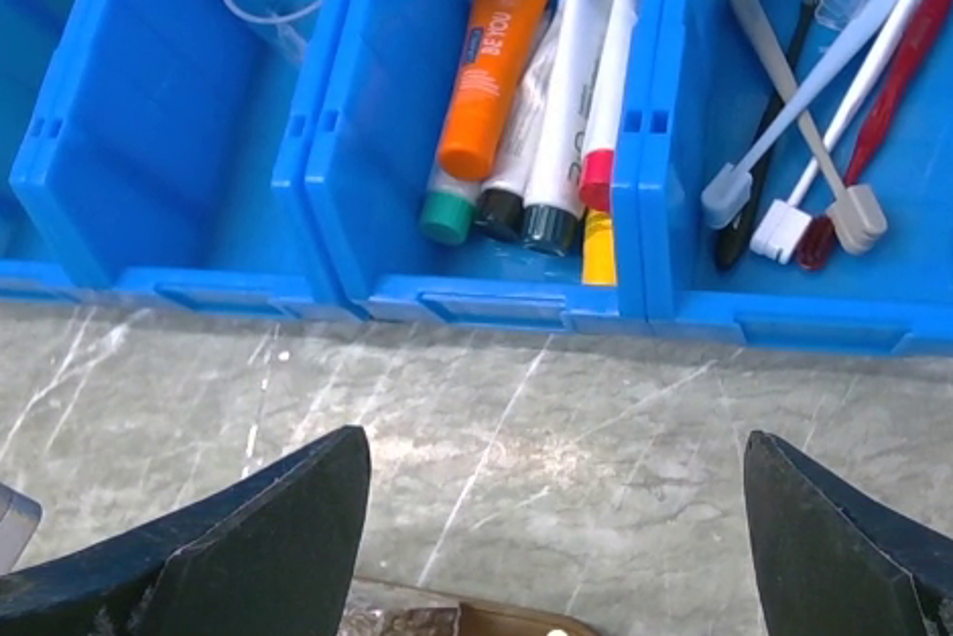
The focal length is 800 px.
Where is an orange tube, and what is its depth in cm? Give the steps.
Location: (509, 9)
Edges: (458, 71), (518, 85)
Span in the image = sqrt((518 - 458)**2 + (85 - 71)**2) = 62 px
True span ~ 3.3 cm
Distance = focal length * true span / span in the image = 800 * 3.3 / 62 = 42.6 cm
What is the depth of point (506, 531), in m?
0.405
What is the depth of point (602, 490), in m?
0.400
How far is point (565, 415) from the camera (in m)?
0.415
